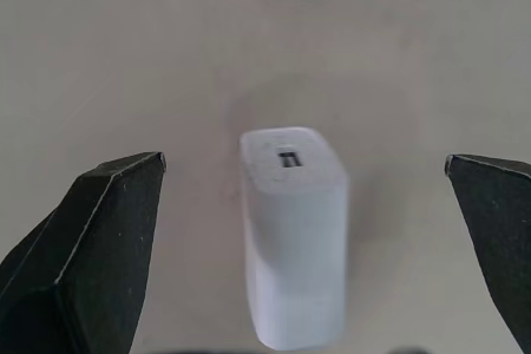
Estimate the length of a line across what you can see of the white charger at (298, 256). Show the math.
Actual size ~ 5.8 cm
Endpoints: (293, 128), (303, 348)
Size in pixels = sqrt((303 - 293)**2 + (348 - 128)**2) = 220 px
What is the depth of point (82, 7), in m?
0.115
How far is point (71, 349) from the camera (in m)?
0.062
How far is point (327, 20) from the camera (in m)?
0.126
